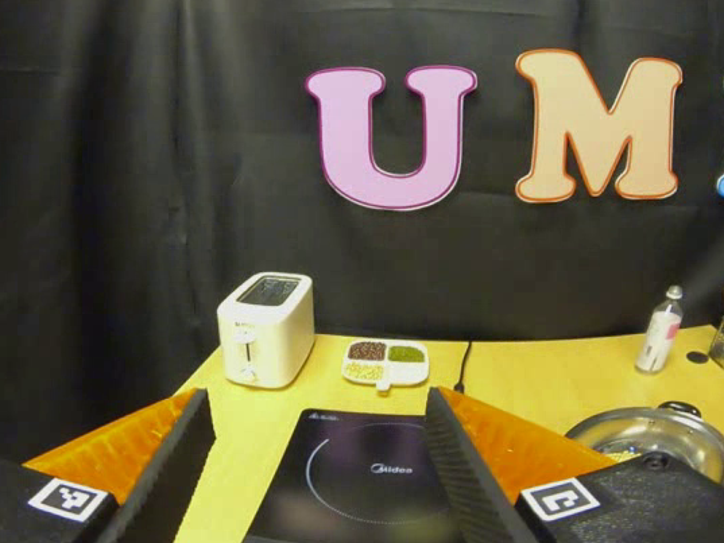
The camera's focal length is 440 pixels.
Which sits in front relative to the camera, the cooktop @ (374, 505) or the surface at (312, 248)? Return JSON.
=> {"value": "cooktop @ (374, 505)"}
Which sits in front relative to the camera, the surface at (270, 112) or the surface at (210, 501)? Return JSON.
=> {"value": "surface at (210, 501)"}
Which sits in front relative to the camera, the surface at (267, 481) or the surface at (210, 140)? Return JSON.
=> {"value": "surface at (267, 481)"}
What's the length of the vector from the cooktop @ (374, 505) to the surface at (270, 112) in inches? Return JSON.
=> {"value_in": 29.9}
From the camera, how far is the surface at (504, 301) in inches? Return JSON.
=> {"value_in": 32.0}
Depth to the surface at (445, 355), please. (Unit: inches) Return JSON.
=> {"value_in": 32.3}
